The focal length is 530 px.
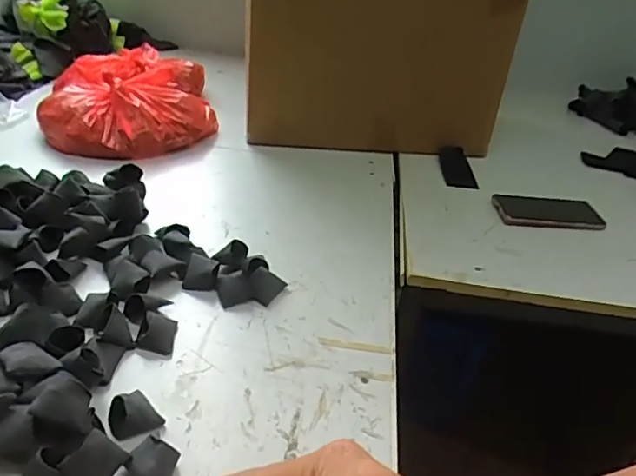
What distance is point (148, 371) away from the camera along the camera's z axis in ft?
1.687

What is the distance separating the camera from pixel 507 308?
702 mm

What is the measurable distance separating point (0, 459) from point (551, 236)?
73.6 centimetres

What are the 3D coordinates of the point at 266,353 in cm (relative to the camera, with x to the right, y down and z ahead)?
(-5.3, 11.9, 54.9)

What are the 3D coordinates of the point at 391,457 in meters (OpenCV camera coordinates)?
(0.064, 0.191, 0.463)

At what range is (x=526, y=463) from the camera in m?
1.153

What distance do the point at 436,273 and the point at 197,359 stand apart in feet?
1.047

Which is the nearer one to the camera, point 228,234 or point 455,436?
point 228,234

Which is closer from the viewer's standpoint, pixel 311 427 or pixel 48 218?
pixel 311 427

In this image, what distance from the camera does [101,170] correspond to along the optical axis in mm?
860

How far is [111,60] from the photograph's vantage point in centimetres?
99.0

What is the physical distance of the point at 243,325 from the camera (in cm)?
57.8

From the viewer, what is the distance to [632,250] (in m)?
0.785

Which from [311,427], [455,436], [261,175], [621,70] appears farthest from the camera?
[621,70]

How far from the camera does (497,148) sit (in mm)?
1007

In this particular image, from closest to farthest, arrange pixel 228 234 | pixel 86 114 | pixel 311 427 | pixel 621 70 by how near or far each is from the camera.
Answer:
pixel 311 427 < pixel 228 234 < pixel 86 114 < pixel 621 70

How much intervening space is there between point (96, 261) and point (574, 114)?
1.118 meters

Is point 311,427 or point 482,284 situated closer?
point 311,427

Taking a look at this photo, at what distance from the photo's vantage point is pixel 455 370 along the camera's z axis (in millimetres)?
1059

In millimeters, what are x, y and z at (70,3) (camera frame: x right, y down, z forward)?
(-528, -500, 1138)

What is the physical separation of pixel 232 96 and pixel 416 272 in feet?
2.574

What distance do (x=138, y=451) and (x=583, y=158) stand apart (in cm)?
96.0

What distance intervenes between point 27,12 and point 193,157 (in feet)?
1.855
